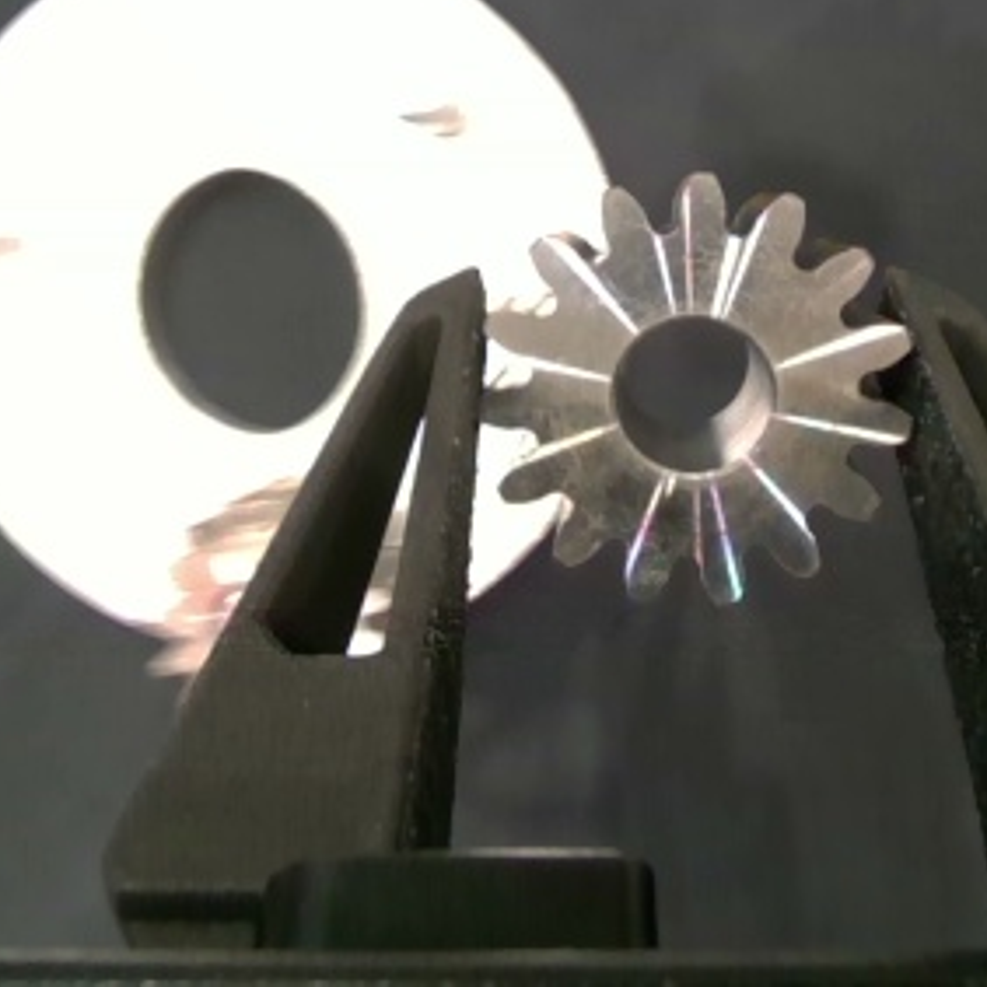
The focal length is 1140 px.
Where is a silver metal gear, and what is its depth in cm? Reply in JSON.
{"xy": [694, 491], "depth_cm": 11.0}
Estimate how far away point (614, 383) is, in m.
0.110
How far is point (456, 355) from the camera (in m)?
0.104
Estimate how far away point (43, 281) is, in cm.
21.7
